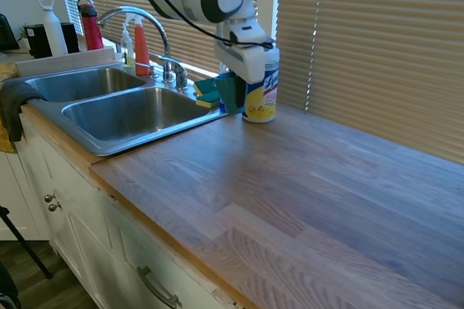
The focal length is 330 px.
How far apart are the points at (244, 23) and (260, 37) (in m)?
0.049
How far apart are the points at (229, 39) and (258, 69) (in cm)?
8.9
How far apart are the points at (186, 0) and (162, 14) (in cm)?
9.3
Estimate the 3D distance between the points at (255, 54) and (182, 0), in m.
0.174
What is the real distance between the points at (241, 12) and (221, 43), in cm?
13.6
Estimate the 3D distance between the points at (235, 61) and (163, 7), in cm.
19.0
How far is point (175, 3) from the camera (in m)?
0.618
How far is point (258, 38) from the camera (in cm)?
66.9
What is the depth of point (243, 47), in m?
0.669
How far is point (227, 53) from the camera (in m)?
0.778
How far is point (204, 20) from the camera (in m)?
0.618
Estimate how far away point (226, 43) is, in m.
0.731
